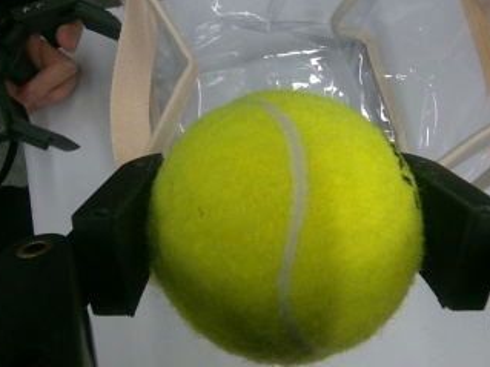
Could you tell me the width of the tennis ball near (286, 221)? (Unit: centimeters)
It's about 6.5cm across.
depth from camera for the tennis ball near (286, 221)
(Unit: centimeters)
Roughly 6.6cm.
